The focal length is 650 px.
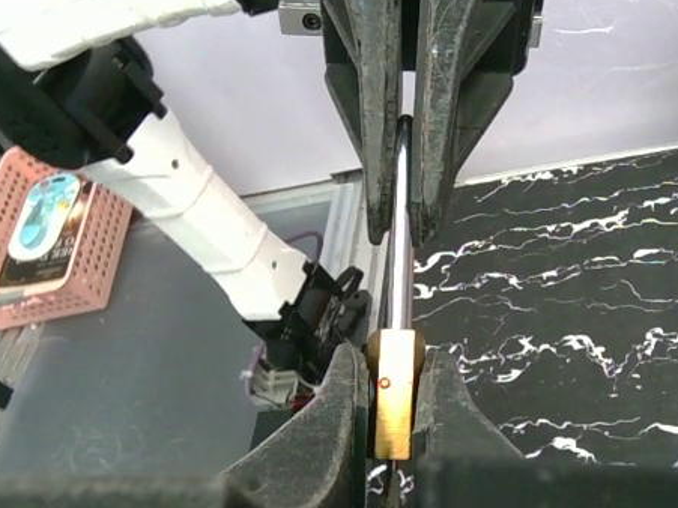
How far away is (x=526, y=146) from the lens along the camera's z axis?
81.1 centimetres

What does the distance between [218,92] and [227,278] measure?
13.71 inches

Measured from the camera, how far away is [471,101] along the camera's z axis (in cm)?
18.2

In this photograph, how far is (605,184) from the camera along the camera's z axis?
72.0cm

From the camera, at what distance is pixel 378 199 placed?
0.143 metres

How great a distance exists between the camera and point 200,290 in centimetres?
88.0

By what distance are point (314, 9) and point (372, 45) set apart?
0.226ft

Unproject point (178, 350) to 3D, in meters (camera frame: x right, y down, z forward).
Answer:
(-0.192, 0.119, 0.825)

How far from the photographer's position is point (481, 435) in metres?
0.091

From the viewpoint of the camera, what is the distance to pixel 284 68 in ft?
2.592

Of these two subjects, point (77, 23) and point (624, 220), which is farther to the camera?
point (624, 220)

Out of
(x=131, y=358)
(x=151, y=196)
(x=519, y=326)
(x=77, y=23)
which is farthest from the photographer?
(x=131, y=358)

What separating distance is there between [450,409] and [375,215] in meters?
0.054

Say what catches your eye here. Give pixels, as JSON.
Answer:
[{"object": "small brass padlock", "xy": [394, 388]}]

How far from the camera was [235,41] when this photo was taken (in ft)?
2.531

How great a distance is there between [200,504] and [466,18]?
130mm

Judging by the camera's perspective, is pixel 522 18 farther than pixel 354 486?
Yes

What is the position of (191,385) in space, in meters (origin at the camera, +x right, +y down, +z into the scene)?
(-0.167, 0.153, 0.778)
